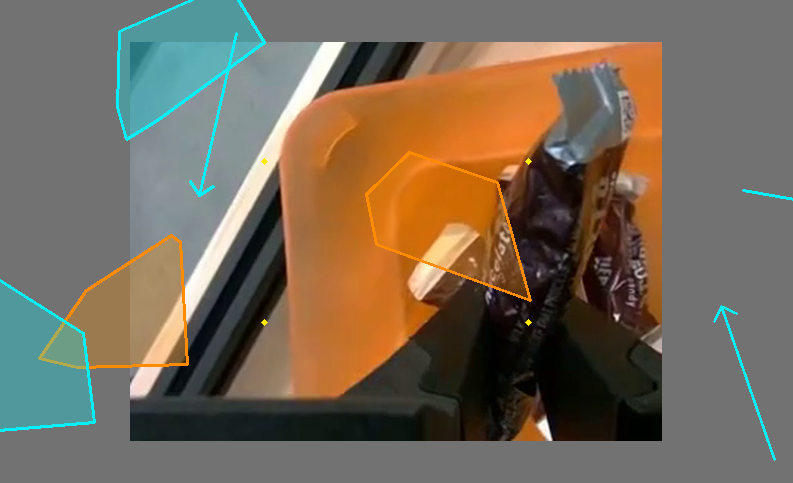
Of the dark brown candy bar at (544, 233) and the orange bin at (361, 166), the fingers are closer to the dark brown candy bar.
